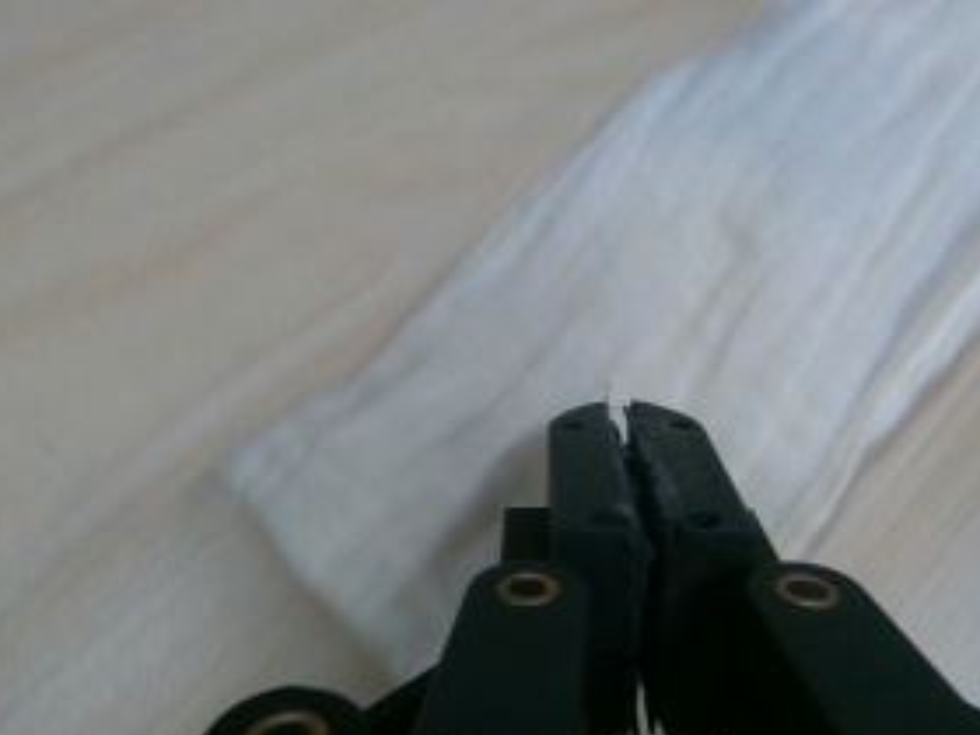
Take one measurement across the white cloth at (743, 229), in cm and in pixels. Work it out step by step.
True span ≈ 8.6 cm
Opposite edges: (632, 104), (906, 413)
Apparent span = √((906 − 632)² + (413 − 104)²) = 413 px
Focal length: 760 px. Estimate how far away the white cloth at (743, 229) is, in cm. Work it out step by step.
Distance = focal length × true span ÷ apparent span = 760 × 8.6 ÷ 413 = 15.8 cm
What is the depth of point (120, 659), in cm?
10.9
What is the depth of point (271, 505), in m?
0.12
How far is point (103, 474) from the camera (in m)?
0.12
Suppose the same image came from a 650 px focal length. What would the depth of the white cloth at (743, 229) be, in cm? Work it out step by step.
Distance = focal length × true span ÷ apparent span = 650 × 8.6 ÷ 413 = 13.5 cm
